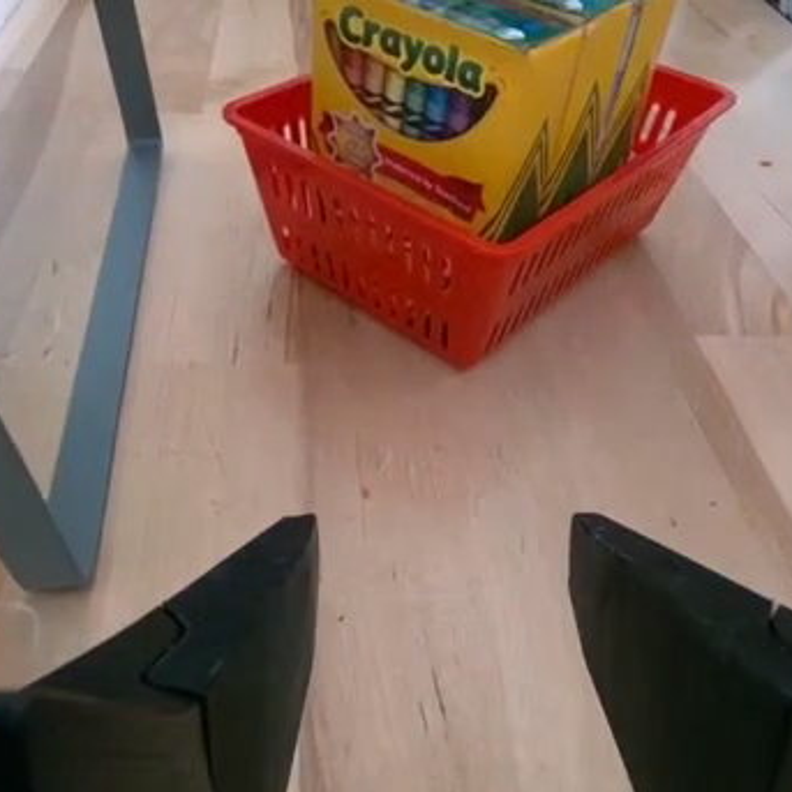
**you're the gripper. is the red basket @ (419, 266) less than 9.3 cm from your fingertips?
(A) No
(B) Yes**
A

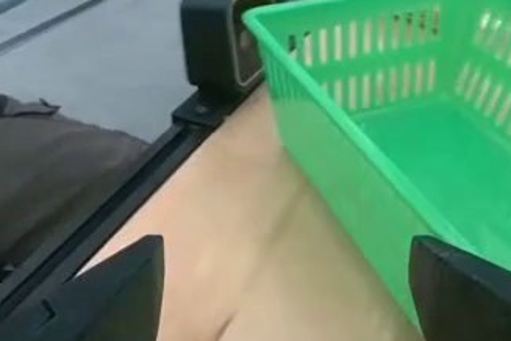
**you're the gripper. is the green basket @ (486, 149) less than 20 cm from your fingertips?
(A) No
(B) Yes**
B

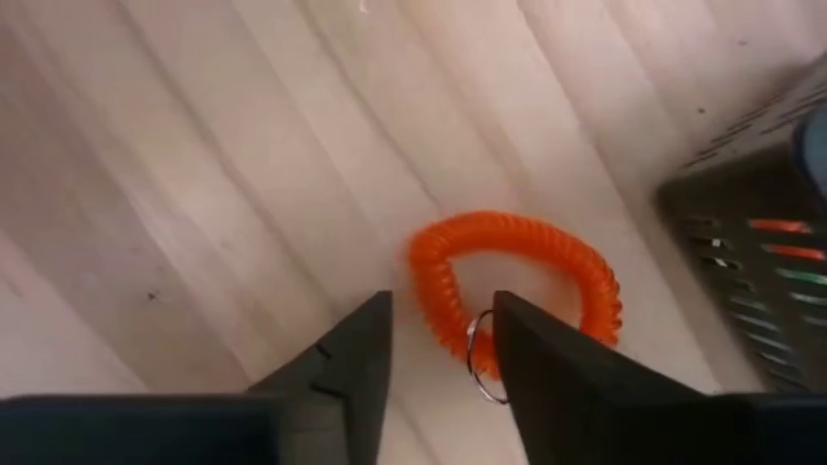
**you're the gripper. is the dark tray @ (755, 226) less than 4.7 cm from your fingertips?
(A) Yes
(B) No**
B

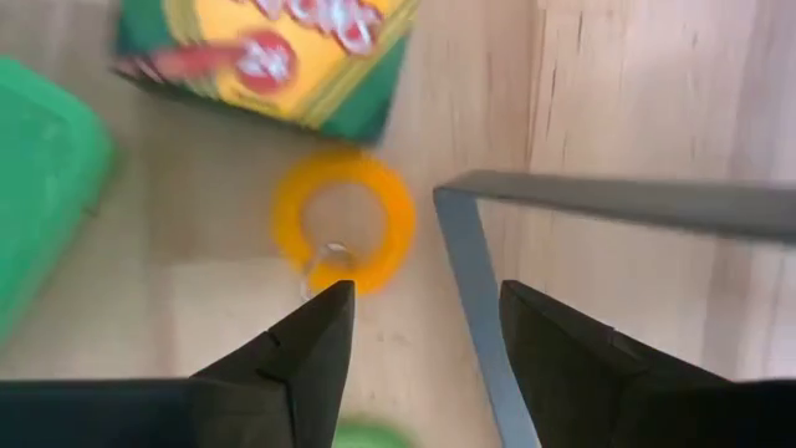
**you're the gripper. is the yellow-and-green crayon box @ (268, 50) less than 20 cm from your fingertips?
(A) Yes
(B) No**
A

